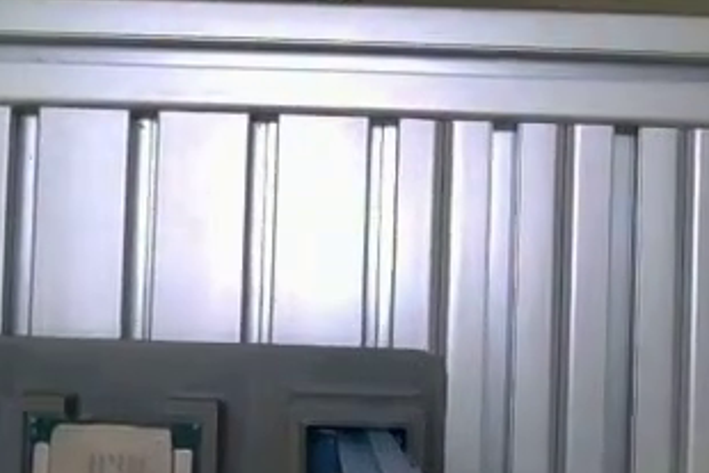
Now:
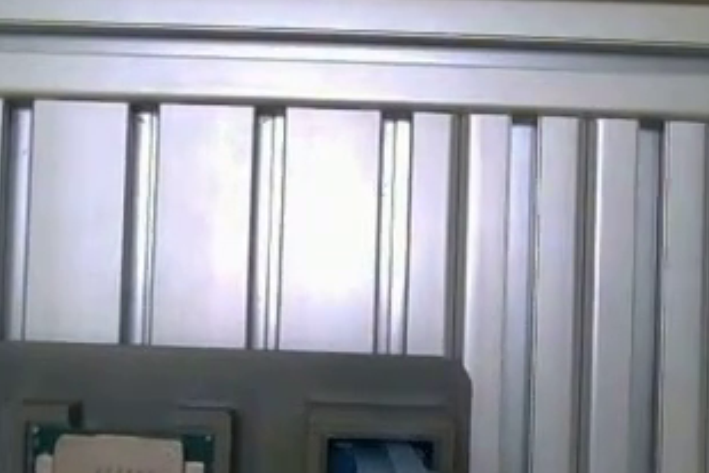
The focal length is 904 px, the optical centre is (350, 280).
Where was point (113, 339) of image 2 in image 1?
[115, 334]
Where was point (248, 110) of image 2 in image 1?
[242, 117]
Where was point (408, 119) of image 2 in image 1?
[394, 125]
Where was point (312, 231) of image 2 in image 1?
[302, 232]
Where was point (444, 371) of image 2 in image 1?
[422, 363]
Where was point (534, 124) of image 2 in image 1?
[514, 130]
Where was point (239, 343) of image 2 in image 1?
[234, 338]
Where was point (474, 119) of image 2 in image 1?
[457, 126]
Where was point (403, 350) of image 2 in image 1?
[390, 344]
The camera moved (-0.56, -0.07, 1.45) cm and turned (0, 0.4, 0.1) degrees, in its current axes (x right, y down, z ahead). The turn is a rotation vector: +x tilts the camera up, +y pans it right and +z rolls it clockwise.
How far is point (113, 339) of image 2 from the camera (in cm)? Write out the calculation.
Match in image 1: (115, 334)
Lens distortion: small
With the camera's turn undone = (115, 334) rotated by (0, -0.4, -0.1) degrees = (108, 335)
Shift in x = 108 - 113 = -5 px, too small to triangulate
Depth ≈ 27.7 cm
